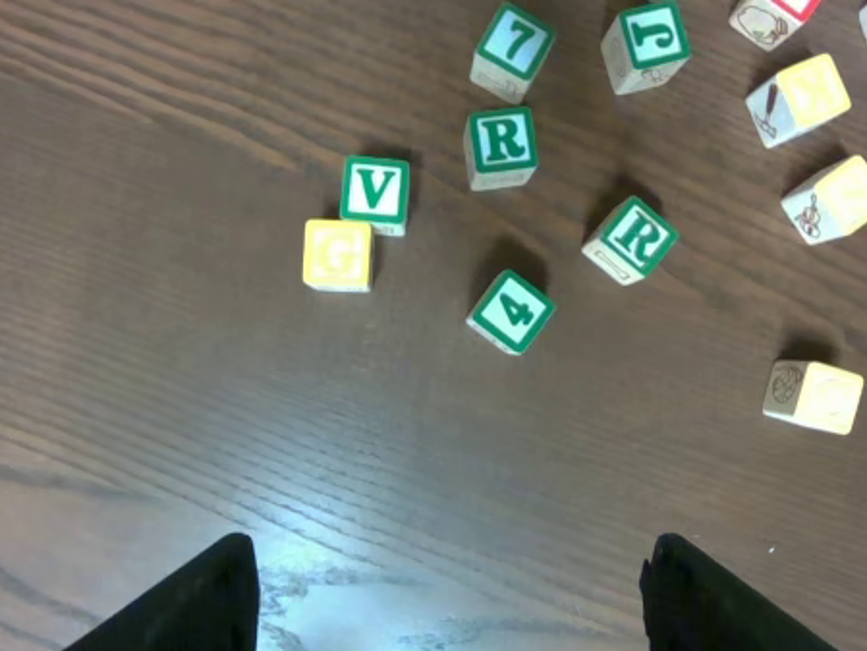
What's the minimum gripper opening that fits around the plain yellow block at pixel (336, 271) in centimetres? 3.1 cm
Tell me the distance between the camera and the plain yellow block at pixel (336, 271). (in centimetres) 29.1 cm
